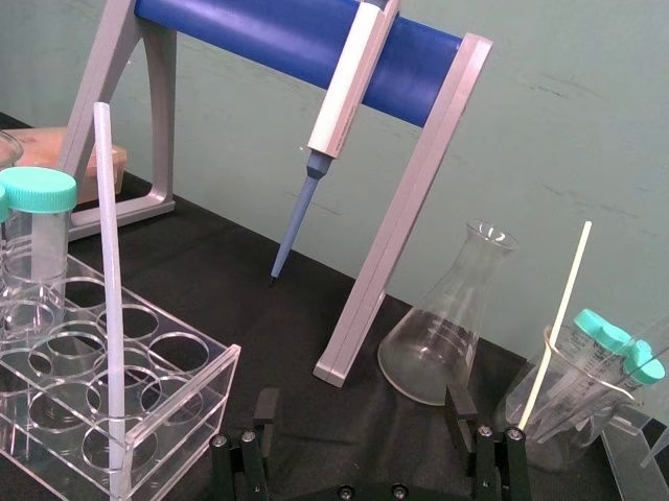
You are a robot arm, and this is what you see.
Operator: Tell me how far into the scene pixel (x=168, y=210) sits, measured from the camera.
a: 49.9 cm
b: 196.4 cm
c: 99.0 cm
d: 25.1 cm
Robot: a
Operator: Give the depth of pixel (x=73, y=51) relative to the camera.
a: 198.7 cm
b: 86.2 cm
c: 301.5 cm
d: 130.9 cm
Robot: b
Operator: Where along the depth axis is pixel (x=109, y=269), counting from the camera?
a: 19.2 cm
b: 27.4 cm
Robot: a
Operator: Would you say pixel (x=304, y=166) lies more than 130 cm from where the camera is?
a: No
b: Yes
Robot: a
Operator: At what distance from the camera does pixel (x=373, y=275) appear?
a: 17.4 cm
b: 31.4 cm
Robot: b
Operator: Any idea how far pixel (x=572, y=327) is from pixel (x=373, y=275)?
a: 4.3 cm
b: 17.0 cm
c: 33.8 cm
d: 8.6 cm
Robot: b
